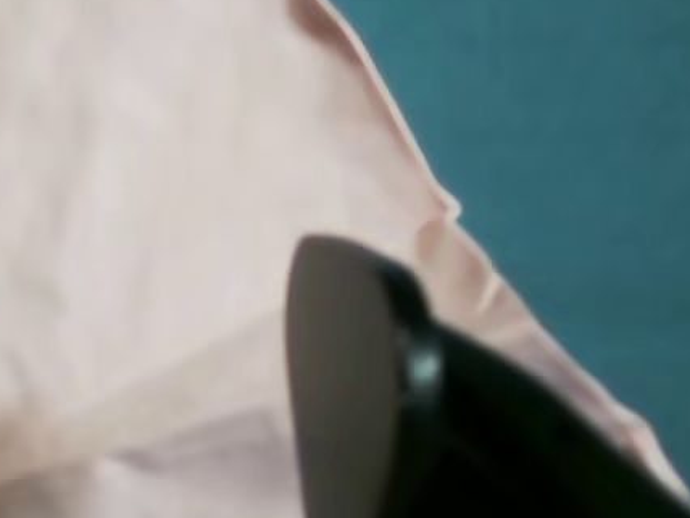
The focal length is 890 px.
Q: Where along the depth axis is the spot at pixel (656, 7), counting from the camera? Report lengths in centimeters. Tell me briefly.
A: Seen from the camera, the spot at pixel (656, 7) lies at a depth of 21.1 centimetres.
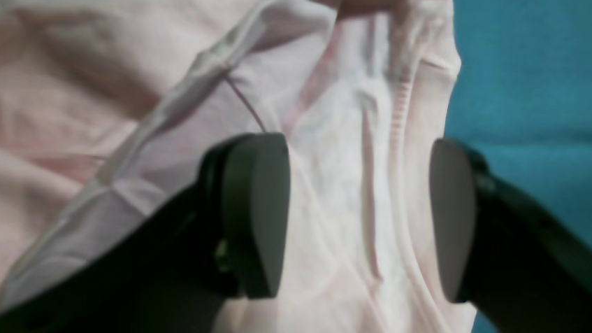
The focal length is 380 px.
Q: Where along the depth axis is the spot at pixel (544, 59), counting from the camera? Report lengths in centimeters. Tell me briefly.
A: Seen from the camera, the spot at pixel (544, 59) lies at a depth of 19.5 centimetres.
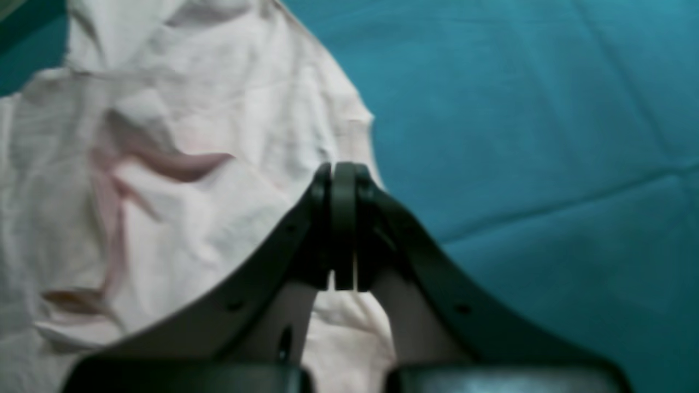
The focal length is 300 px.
Q: Where along the depth axis is the spot at pixel (490, 175), counting from the camera? Report lengths in centimeters. Tell me briefly.
A: Seen from the camera, the spot at pixel (490, 175) lies at a depth of 23.0 centimetres.
